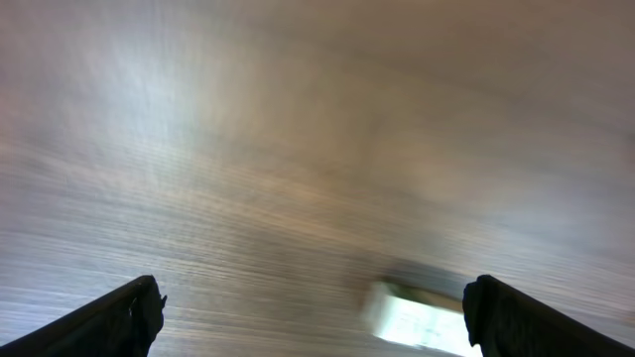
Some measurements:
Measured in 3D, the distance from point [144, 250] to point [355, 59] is 0.178m.
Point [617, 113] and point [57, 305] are 0.418m apart.
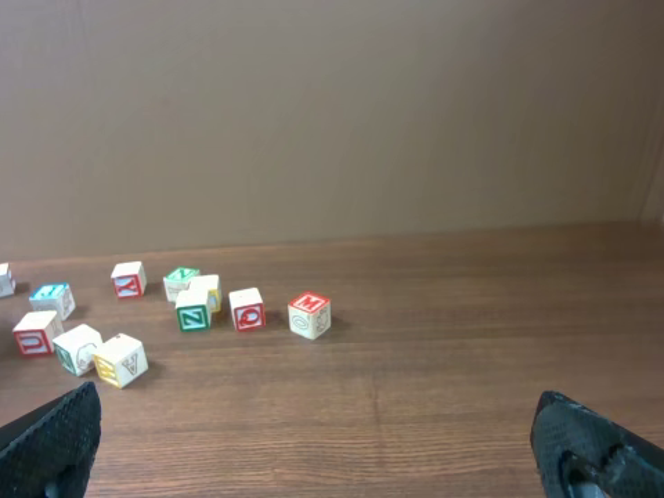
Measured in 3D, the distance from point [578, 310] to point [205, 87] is 0.483m.
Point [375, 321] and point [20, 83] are 0.502m apart.
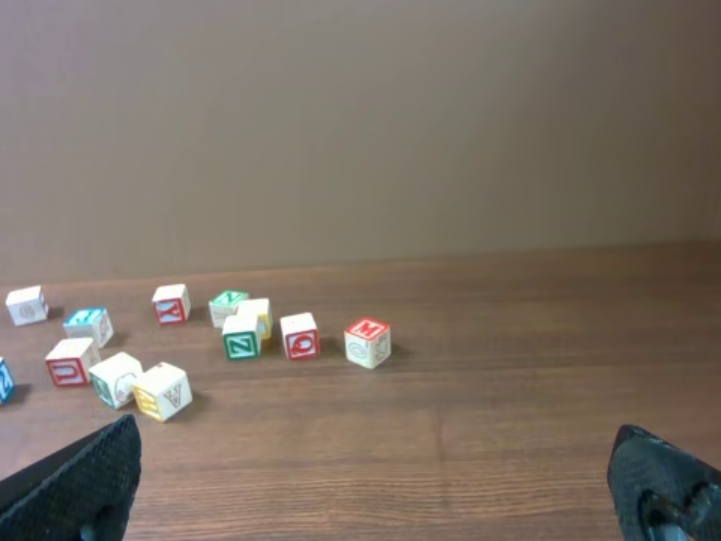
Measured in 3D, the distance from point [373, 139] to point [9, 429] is 0.441m.
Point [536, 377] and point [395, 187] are 0.294m apart.
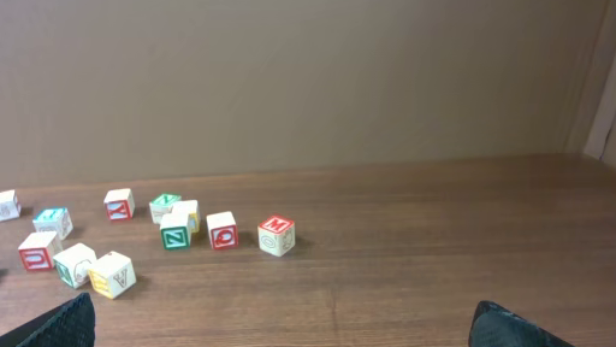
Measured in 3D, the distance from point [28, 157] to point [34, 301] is 0.317m.
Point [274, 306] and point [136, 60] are 0.401m apart.
